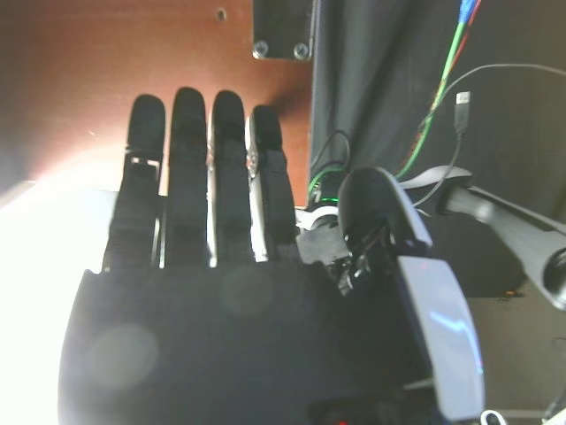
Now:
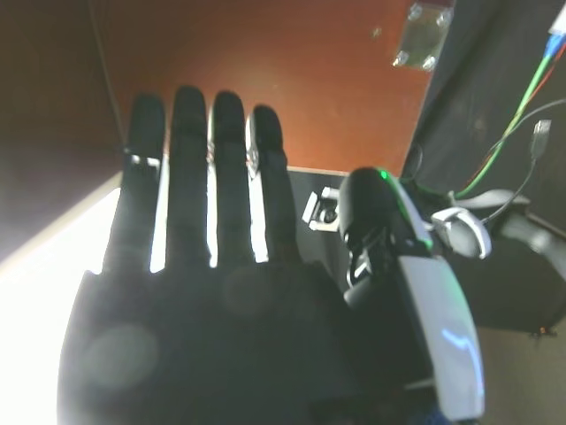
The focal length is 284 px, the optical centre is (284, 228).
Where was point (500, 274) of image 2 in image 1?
[462, 245]
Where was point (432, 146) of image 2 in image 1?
[377, 127]
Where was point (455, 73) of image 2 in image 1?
[389, 50]
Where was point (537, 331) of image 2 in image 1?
[504, 295]
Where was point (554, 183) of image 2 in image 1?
[500, 151]
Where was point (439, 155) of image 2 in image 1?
[386, 135]
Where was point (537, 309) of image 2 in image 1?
[501, 274]
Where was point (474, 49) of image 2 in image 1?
[404, 23]
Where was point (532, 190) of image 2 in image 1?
[481, 160]
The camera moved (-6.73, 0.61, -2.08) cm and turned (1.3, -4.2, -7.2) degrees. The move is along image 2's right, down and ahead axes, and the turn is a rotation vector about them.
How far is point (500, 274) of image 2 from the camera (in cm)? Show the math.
In image 1: (462, 245)
Lens distortion: too large to triangulate
Estimated depth ≈ 93.3 cm
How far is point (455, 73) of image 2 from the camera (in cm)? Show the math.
In image 1: (389, 50)
Lens distortion: too large to triangulate
Estimated depth ≈ 63.9 cm
